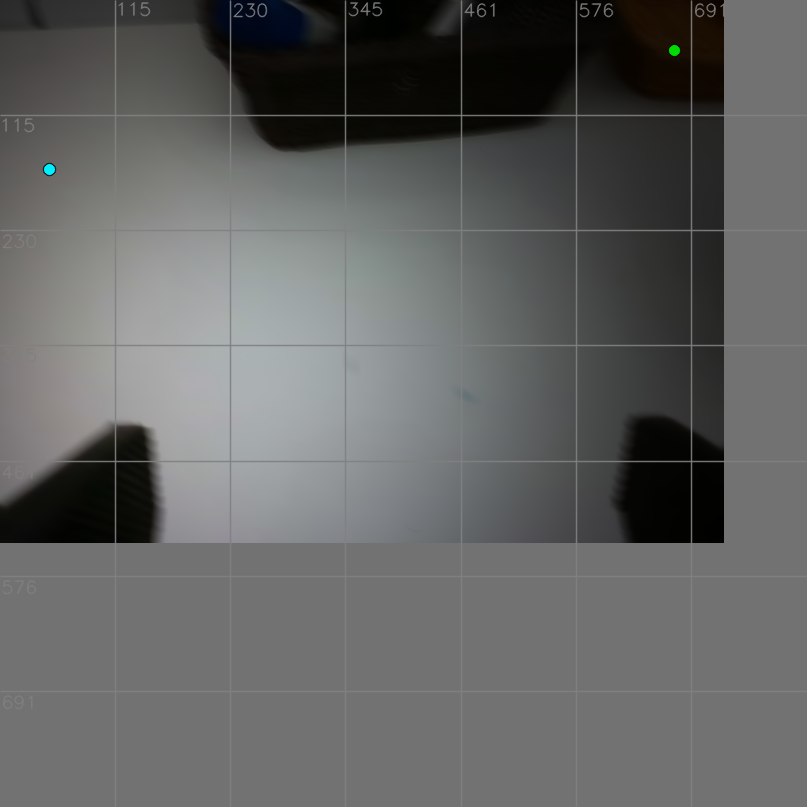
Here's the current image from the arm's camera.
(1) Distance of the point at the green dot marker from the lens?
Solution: around 54.6 cm
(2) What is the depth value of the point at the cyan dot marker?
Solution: around 50.8 cm
